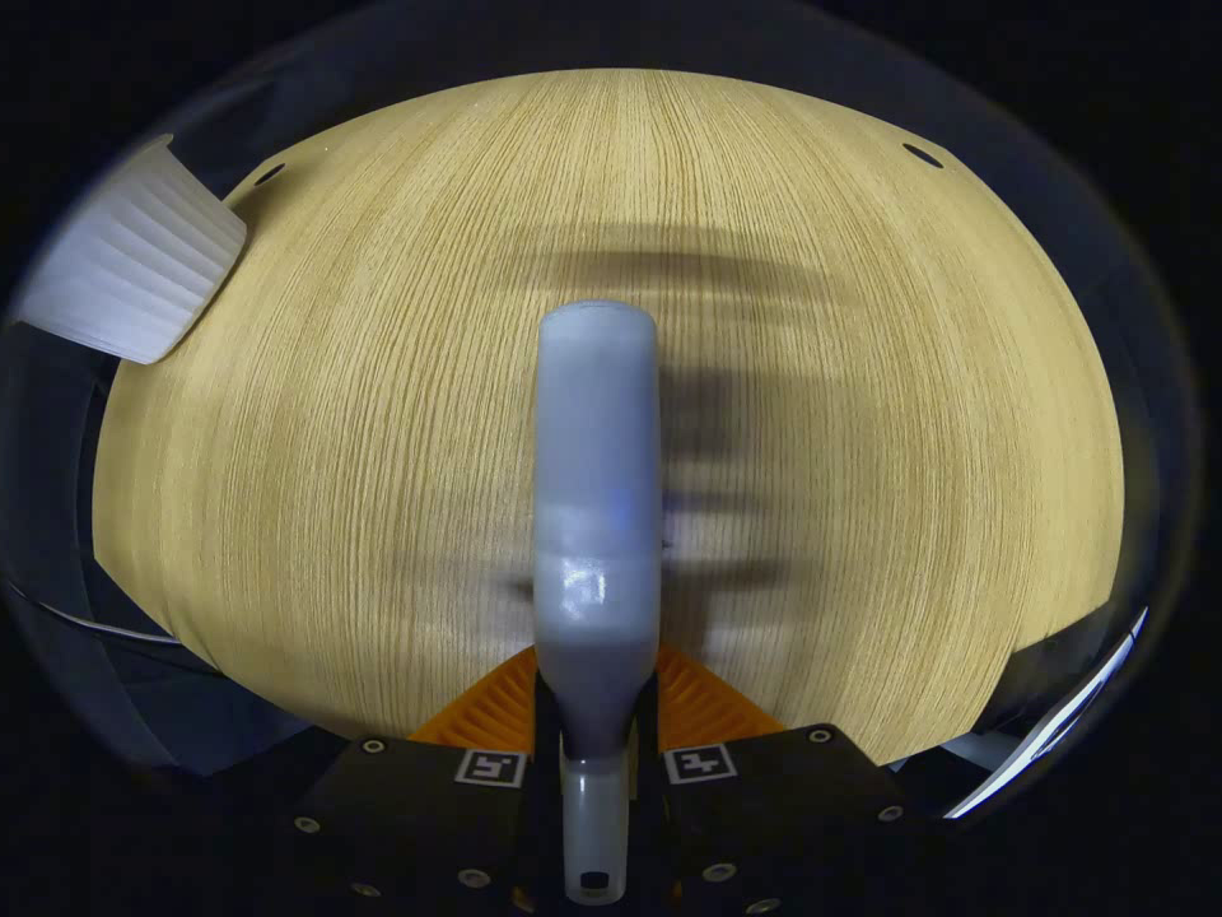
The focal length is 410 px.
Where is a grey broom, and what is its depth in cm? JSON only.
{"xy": [596, 511], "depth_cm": 9.8}
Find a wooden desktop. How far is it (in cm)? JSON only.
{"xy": [339, 445], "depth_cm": 16.6}
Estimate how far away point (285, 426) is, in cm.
17.2
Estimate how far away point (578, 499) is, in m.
0.099
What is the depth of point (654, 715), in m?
0.083
